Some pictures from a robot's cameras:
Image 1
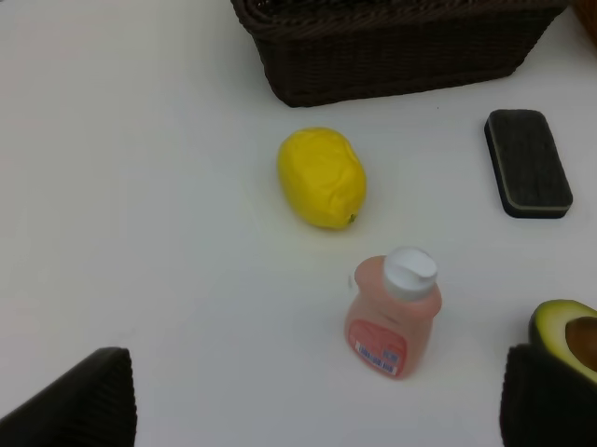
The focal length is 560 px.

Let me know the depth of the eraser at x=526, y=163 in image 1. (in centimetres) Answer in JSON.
{"result_cm": 46.1}
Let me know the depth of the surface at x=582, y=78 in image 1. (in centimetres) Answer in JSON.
{"result_cm": 54.8}
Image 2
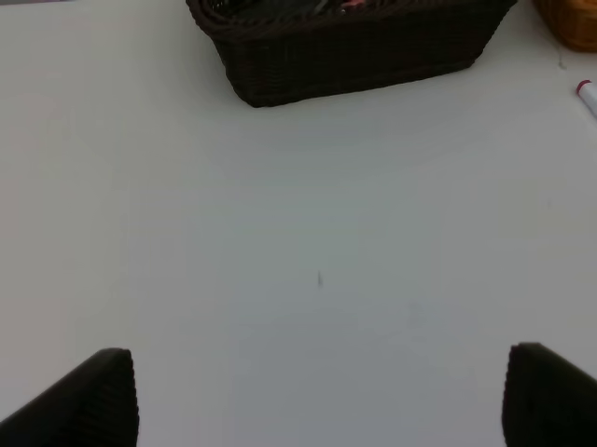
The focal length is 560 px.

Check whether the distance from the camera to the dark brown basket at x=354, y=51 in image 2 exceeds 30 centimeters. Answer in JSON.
{"result": true}
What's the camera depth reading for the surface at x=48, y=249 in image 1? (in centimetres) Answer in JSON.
{"result_cm": 42.0}
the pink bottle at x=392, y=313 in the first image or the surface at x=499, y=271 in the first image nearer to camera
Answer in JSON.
{"result": "pink bottle at x=392, y=313 in the first image"}
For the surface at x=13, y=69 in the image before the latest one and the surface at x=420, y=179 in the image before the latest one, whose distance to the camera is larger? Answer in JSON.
{"result": "surface at x=13, y=69 in the image before the latest one"}
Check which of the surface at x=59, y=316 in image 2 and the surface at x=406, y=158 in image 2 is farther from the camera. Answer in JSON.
{"result": "surface at x=406, y=158 in image 2"}
